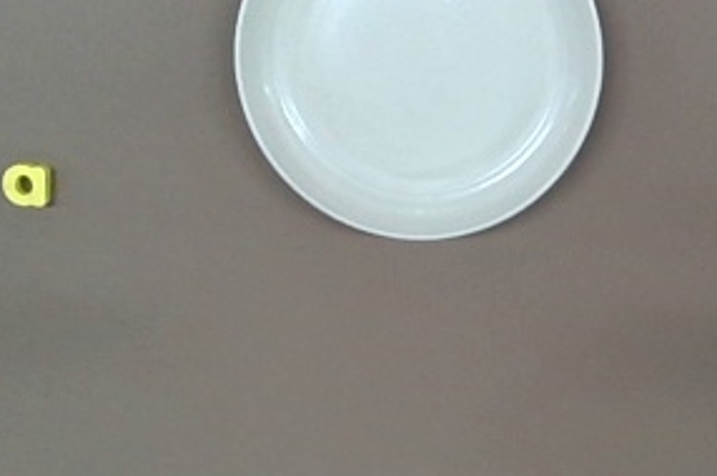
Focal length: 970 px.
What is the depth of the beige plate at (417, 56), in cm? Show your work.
Real size ≈ 19.9 cm
Edge pixels: (234, 56), (602, 56)
Apparent size = 602 − 234 = 368 px
Depth = focal length × real size ÷ apparent size = 970 × 19.9 ÷ 368 = 52.5 cm
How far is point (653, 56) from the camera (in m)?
0.55
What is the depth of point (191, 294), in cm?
58.0
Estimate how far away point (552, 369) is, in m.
0.59
